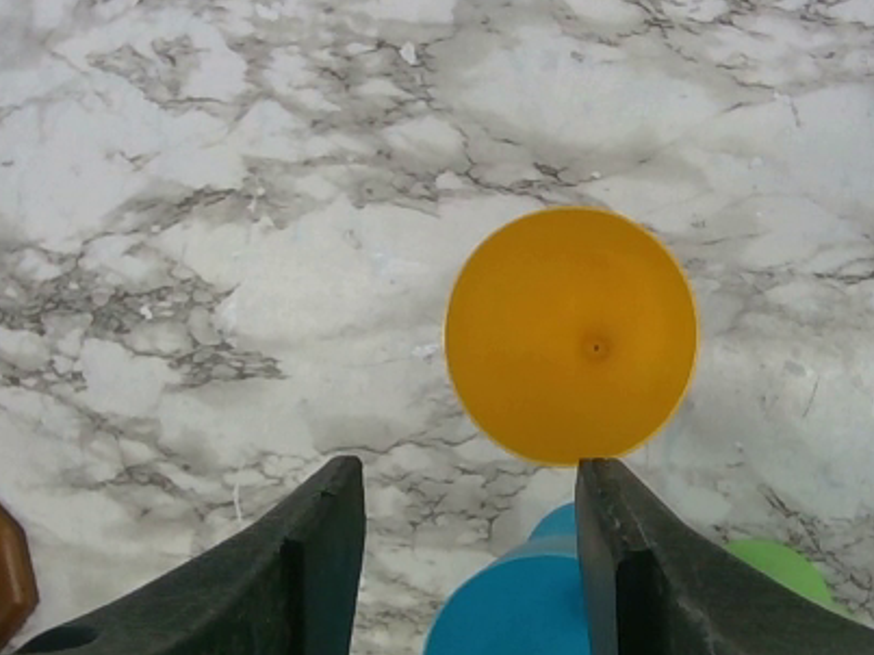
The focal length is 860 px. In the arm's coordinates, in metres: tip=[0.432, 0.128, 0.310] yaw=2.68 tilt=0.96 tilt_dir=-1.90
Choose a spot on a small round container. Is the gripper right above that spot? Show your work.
Small round container: pixel (508, 653)
Going straight down, the gripper lands at: (558, 446)
Offset right in the picture ≈ -0.017 m
Offset up in the picture ≈ -0.067 m
Picture right, in the arm's axes = (cos(yaw), sin(yaw)) = (cos(2.68), sin(2.68)) = (-0.895, 0.445)
Picture up, in the arm's axes = (-sin(yaw), cos(yaw)) = (-0.445, -0.895)
Move = offset right × picture right + offset up × picture up = -0.017 × (-0.895, 0.445) + (-0.067) × (-0.445, -0.895) = (0.045, 0.052) m
New position = tip + move = (0.432, 0.128) + (0.045, 0.052) = (0.477, 0.180) m
Distance to move = √(0.045² + 0.052²) = 0.069 m
Lined up (within 0.02 m)? 0.069 ≥ 0.02, so no
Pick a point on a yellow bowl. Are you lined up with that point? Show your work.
Yellow bowl: pixel (571, 339)
Going straight down, the gripper lands at: (558, 446)
Offset right in the picture ≈ 0.005 m
Offset up in the picture ≈ 0.034 m
Picture right, in the arm's axes = (cos(yaw), sin(yaw)) = (cos(2.68), sin(2.68)) = (-0.895, 0.445)
Picture up, in the arm's axes = (-sin(yaw), cos(yaw)) = (-0.445, -0.895)
Move = offset right × picture right + offset up × picture up = 0.005 × (-0.895, 0.445) + 0.034 × (-0.445, -0.895) = (-0.020, -0.028) m
New position = tip + move = (0.432, 0.128) + (-0.020, -0.028) = (0.412, 0.100) m
Distance to move = √((-0.020)² + (-0.028)²) = 0.034 m
Lined up (within 0.02 m)? 0.034 ≥ 0.02, so no
